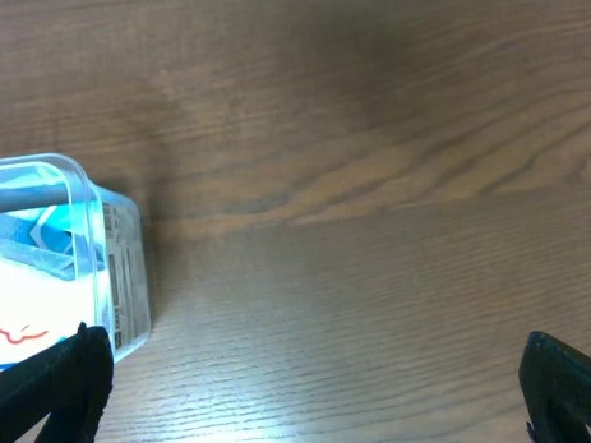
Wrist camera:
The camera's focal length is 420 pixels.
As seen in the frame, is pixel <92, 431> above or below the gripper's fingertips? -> below
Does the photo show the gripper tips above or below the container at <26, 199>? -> below
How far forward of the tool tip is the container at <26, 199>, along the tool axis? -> about 17.9 centimetres
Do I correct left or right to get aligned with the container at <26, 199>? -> left
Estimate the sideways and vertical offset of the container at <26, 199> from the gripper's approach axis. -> left: 19.4 centimetres / down: 3.5 centimetres
